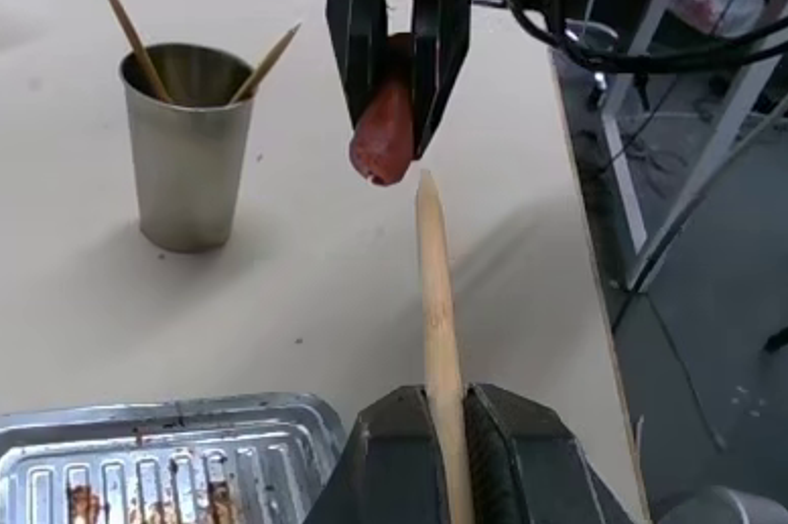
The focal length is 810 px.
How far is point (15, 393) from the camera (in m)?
0.312
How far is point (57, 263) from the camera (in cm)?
37.5
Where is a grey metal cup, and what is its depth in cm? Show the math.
Location: (189, 143)
Edge pixels: (185, 45), (185, 250)
Size in pixels = 250 - 45 = 205 px
Physical size ≈ 9.7 cm
Distance = focal length * physical size / size in pixels = 810 * 9.7 / 205 = 38.3 cm
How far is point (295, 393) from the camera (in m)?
0.329
